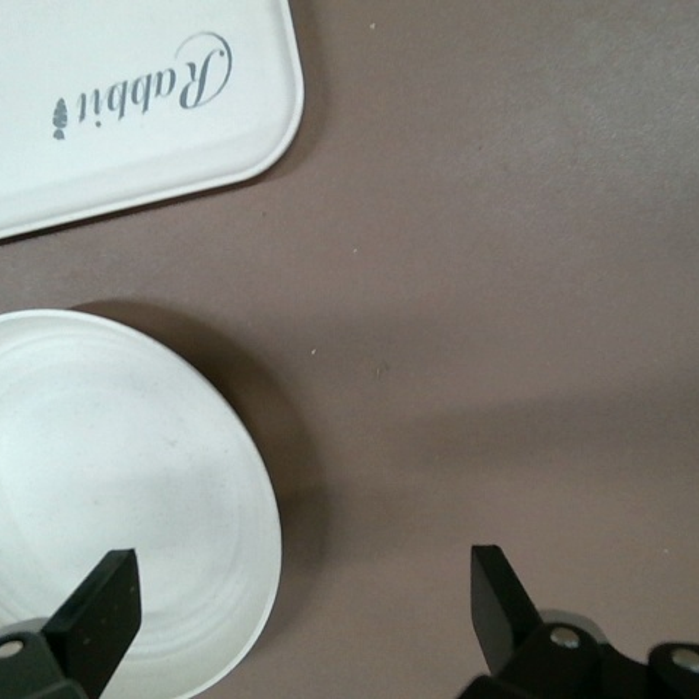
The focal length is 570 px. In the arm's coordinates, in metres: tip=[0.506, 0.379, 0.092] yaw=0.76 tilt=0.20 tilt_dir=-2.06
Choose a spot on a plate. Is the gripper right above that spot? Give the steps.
Plate: at (53, 440)
Where the gripper would land: (355, 448)
Error right in the picture ≈ -0.149 m
Error up in the picture ≈ -0.001 m
Picture right, in the arm's axes = (cos(yaw), sin(yaw)) = (cos(0.76), sin(0.76)) = (0.725, 0.689)
Picture up, in the arm's axes = (-sin(yaw), cos(yaw)) = (-0.689, 0.725)
Move = error right * picture right + error up * picture up = -0.149 * (0.725, 0.689) + (-0.001) * (-0.689, 0.725) = (-0.107, -0.103) m
Goal = tip + move = (0.506, 0.379) + (-0.107, -0.103) = (0.399, 0.276) m
Length of the move = sqrt((-0.107)^2 + (-0.103)^2) = 0.149 m
Lined up (within 0.02 m)? 0.149 >= 0.02, so no
